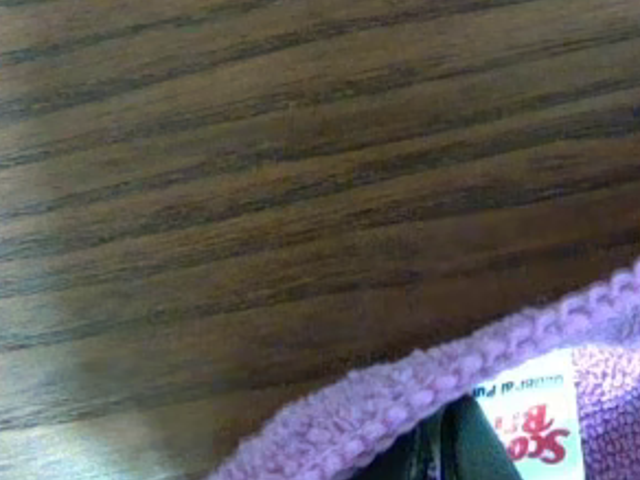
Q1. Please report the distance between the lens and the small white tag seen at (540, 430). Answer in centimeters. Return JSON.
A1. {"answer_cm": 9.2}

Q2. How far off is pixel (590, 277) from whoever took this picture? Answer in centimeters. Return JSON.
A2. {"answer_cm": 9.0}

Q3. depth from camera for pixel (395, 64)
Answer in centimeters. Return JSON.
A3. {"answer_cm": 8.2}

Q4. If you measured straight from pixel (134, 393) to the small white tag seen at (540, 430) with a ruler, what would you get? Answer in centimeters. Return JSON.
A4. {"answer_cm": 5.3}

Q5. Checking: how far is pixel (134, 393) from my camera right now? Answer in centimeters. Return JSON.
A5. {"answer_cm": 9.8}

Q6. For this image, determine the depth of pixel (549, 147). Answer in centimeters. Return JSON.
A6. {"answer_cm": 8.5}

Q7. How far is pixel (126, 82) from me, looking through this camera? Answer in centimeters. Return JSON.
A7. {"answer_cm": 8.5}

